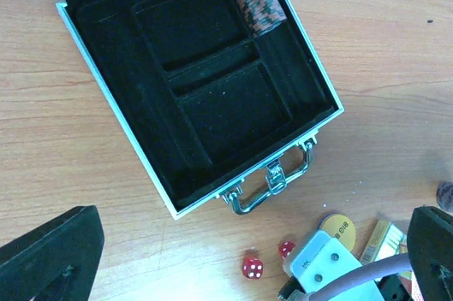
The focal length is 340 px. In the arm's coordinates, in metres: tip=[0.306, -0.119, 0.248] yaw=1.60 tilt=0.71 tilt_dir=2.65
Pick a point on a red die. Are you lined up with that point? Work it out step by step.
Red die: pixel (253, 267)
Going straight down, the gripper lands at: (160, 184)
Gap right in the picture ~ 0.091 m
Gap up in the picture ~ -0.081 m
Picture right, in the arm's axes = (cos(yaw), sin(yaw)) = (cos(1.60), sin(1.60)) = (-0.029, 1.000)
Picture up, in the arm's axes = (-sin(yaw), cos(yaw)) = (-1.000, -0.029)
Move = gap right * picture right + gap up * picture up = 0.091 * (-0.029, 1.000) + (-0.081) * (-1.000, -0.029) = (0.078, 0.093) m
New position = tip + move = (0.306, -0.119) + (0.078, 0.093) = (0.384, -0.026) m
Distance to move = sqrt(0.078**2 + 0.093**2) = 0.121 m
Lined up (within 0.02 m)? 0.121 >= 0.02, so no
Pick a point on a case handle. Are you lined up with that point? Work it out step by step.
Case handle: pixel (277, 180)
Going straight down, the gripper lands at: (160, 184)
Gap right in the picture ~ 0.116 m
Gap up in the picture ~ 0.000 m
Picture right, in the arm's axes = (cos(yaw), sin(yaw)) = (cos(1.60), sin(1.60)) = (-0.029, 1.000)
Picture up, in the arm's axes = (-sin(yaw), cos(yaw)) = (-1.000, -0.029)
Move = gap right * picture right + gap up * picture up = 0.116 * (-0.029, 1.000) + 0.000 * (-1.000, -0.029) = (-0.003, 0.116) m
New position = tip + move = (0.306, -0.119) + (-0.003, 0.116) = (0.303, -0.003) m
Distance to move = sqrt((-0.003)**2 + 0.116**2) = 0.116 m
Lined up (within 0.02 m)? 0.116 >= 0.02, so no
